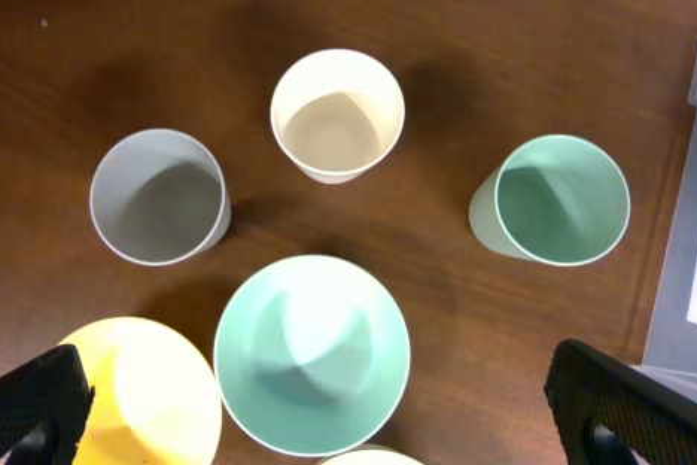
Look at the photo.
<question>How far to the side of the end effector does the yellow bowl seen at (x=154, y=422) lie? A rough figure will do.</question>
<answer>left by 5 in</answer>
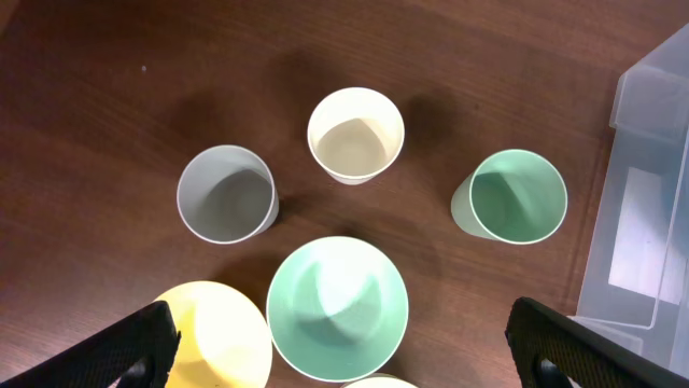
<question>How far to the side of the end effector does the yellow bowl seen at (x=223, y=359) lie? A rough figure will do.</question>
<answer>left by 5 in</answer>
